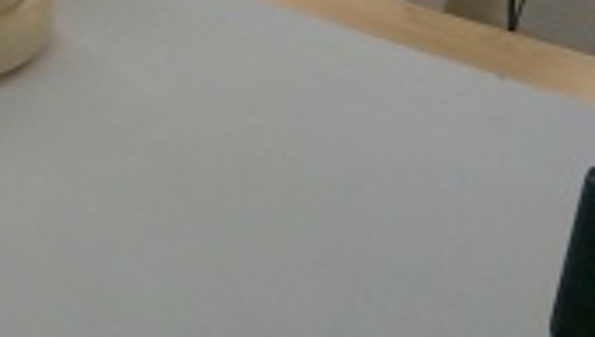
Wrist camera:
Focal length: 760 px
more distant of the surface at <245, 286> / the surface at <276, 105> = The surface at <276, 105>
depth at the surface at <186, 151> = 31.9 centimeters
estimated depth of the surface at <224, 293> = 25.8 centimeters
